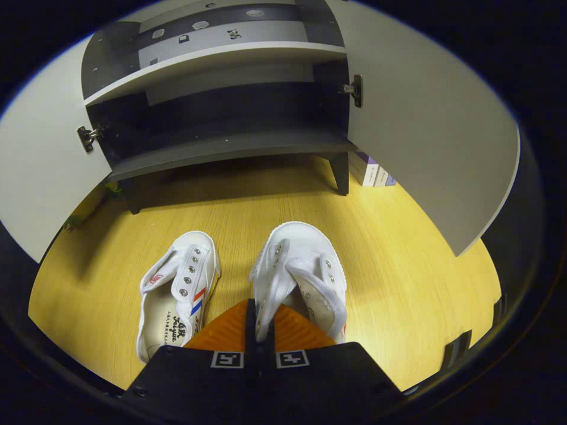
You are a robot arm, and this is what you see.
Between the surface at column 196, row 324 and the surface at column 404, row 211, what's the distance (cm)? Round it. 41 cm
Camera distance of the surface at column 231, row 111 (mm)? 483 mm
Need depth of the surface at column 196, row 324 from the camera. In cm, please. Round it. 15 cm
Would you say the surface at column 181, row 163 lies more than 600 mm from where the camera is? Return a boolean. False
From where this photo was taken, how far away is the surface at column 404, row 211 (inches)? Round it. 13 in
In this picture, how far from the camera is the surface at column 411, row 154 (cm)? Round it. 15 cm
